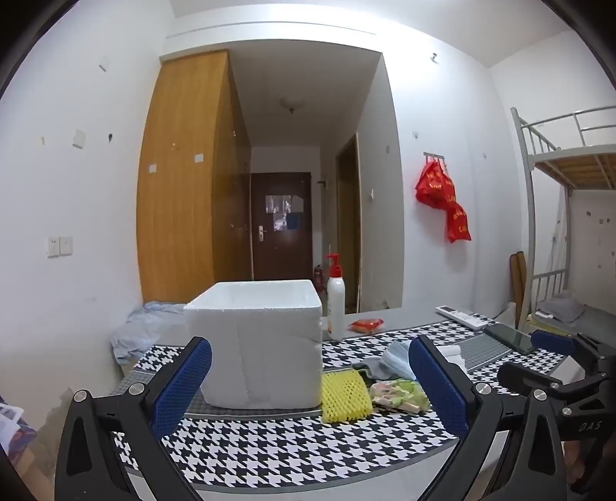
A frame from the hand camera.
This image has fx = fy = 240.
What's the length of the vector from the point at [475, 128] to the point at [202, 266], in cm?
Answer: 256.1 centimeters
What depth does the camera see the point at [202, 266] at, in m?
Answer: 1.439 meters
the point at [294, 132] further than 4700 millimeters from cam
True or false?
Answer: false
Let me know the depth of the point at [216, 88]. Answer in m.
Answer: 1.259 meters
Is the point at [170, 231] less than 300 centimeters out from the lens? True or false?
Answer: true
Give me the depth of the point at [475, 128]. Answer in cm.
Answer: 149.1 centimeters
